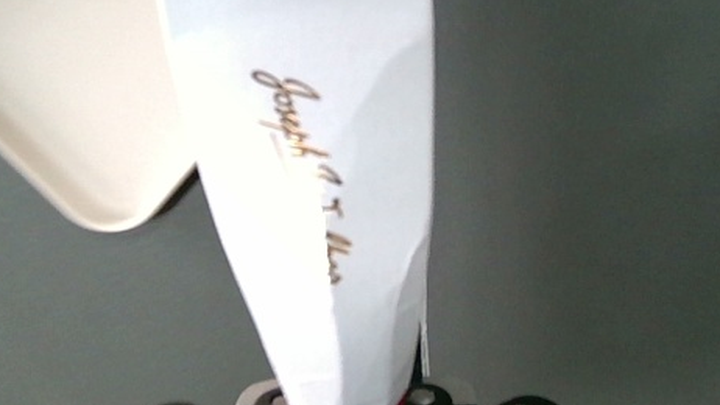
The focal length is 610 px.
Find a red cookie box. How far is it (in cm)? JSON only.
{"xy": [314, 142], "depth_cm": 8.3}
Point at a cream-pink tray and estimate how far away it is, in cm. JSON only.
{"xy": [28, 2], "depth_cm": 28.8}
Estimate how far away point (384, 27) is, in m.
0.081
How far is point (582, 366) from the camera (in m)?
0.270
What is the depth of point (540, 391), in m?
0.276
